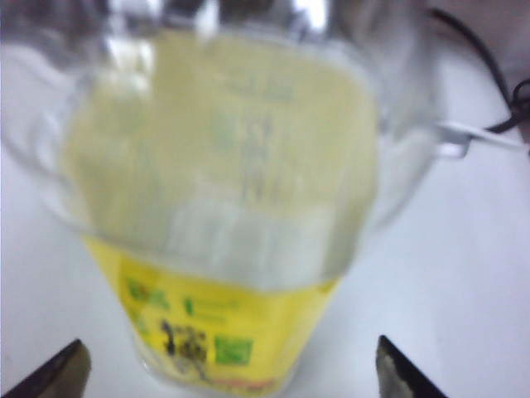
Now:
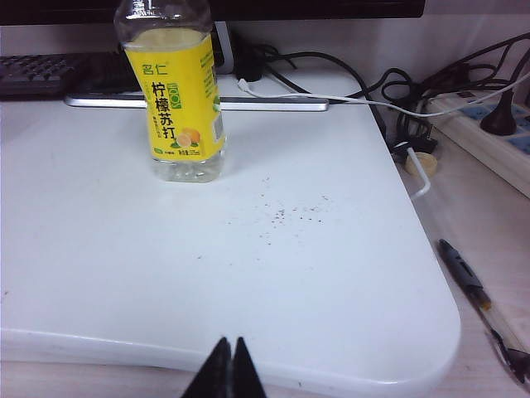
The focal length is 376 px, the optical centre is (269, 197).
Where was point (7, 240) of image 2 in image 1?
out of view
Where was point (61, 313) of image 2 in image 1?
out of view
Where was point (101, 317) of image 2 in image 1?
out of view
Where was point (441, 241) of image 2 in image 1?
out of view
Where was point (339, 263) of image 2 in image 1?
out of view
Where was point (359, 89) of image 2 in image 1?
[501, 106]
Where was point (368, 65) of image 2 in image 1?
[500, 46]
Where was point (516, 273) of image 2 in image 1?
out of view
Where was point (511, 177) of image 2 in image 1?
out of view
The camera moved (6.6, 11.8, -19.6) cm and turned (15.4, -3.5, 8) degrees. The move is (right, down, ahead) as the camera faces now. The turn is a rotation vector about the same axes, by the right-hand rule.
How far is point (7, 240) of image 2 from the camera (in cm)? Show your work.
In image 1: out of view, so can't triangulate
Depth: about 25.8 cm
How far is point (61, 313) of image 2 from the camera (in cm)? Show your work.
In image 1: out of view, so can't triangulate
Depth: about 20.9 cm
